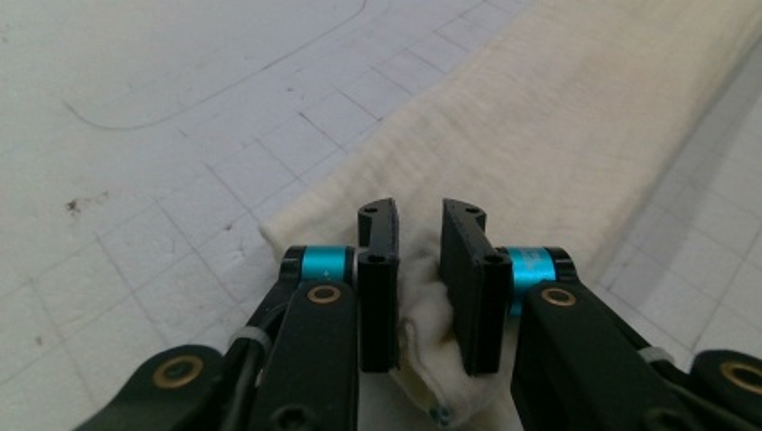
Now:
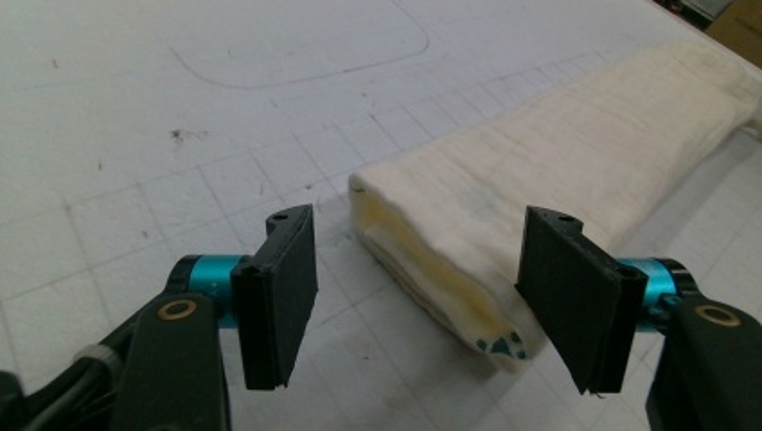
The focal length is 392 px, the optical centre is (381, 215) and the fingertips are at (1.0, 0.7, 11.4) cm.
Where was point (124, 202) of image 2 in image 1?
[16, 306]
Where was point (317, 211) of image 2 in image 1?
[240, 254]
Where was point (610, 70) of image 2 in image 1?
out of view
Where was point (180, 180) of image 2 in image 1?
[79, 261]
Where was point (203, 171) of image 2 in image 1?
[105, 242]
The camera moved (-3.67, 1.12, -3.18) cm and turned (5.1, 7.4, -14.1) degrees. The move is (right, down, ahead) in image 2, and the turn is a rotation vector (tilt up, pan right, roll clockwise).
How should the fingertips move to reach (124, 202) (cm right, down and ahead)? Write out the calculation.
Match in image 1: (16, 306)
Lens distortion: small
Corrected for the turn = (16, 306) rotated by (-5.1, -7.4, 14.1) degrees = (-118, 245)
Disparity in x = -118 - 124 = -242 px
Pixels from centre = -118 - 381 = -499 px
Depth = (focal length · move right - pixels from centre · move ahead) / disparity = (392 · (-3.67) - (-499) · (-3.18)) / (-242) = (-1438.64 - 1586.82) / (-242) = -3025.46 / (-242) = 12.5 cm
Right of the camera = (x - centre x) · depth / focal length = (124 - 381) · 12.5 / 392 = -8.2 cm
Down from the camera = (y - centre y) · depth / focal length = (202 - 215) · 12.5 / 392 = -0.4 cm
Offset = (right, down, depth) - fingertips = (-8.2, -0.4, 12.5) - (1.0, 0.7, 11.4) = (-9.2, -1.1, 1.1) cm
Between the fingers? no
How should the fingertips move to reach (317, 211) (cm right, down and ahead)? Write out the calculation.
Match in image 1: (240, 254)
Lens distortion: small
Corrected for the turn = (240, 254) rotated by (-5.1, -7.4, 14.1) degrees = (168, 248)
Disparity in x = 168 - 317 = -149 px
Pixels from centre = 168 - 381 = -213 px
Depth = (focal length · move right - pixels from centre · move ahead) / disparity = (392 · (-3.67) - (-213) · (-3.18)) / (-149) = (-1438.64 - 677.34) / (-149) = -2115.98 / (-149) = 14.2 cm
Right of the camera = (x - centre x) · depth / focal length = (317 - 381) · 14.2 / 392 = -2.3 cm
Down from the camera = (y - centre y) · depth / focal length = (211 - 215) · 14.2 / 392 = -0.1 cm
Offset = (right, down, depth) - fingertips = (-2.3, -0.1, 14.2) - (1.0, 0.7, 11.4) = (-3.3, -0.8, 2.8) cm
Between the fingers? no
